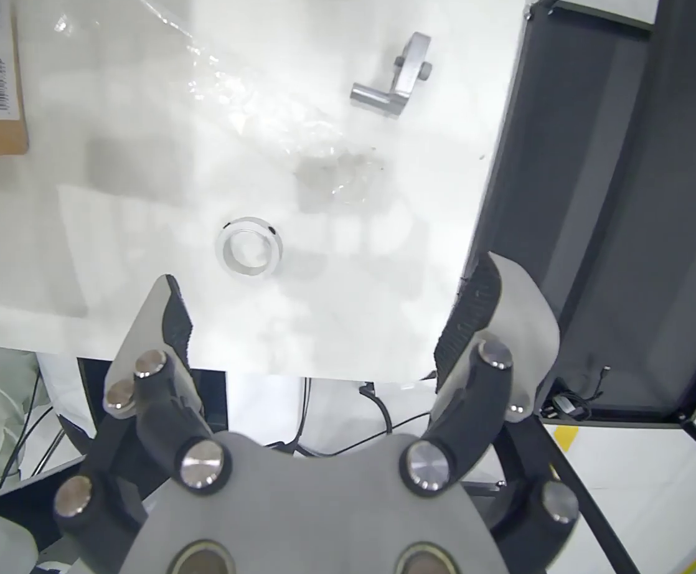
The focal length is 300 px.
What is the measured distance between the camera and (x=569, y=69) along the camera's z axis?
62.3cm

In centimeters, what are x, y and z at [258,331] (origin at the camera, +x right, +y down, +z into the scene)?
(-8.1, 3.9, 26.2)

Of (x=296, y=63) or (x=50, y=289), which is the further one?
(x=50, y=289)

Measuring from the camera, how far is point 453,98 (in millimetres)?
184

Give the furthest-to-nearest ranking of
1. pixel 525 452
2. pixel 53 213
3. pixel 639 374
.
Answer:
pixel 639 374 → pixel 53 213 → pixel 525 452

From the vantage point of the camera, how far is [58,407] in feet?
2.01

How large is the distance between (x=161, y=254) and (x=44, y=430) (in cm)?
81.7

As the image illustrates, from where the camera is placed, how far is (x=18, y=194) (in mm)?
199

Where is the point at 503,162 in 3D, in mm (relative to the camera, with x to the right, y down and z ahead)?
(382, -305, 715)

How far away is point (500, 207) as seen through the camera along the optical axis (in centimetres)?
75.7

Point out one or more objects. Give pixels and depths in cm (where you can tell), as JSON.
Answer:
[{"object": "metal ring", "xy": [249, 246]}, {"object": "bracket", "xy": [398, 83], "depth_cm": 15.7}]

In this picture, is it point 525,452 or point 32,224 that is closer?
point 525,452

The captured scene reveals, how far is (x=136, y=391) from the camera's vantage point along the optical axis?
74mm

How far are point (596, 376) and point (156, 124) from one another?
0.73m

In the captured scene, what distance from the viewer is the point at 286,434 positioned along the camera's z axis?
2.107ft

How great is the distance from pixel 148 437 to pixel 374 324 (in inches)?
8.15

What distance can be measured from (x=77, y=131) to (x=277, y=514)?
0.27 meters

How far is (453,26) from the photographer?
6.50 inches
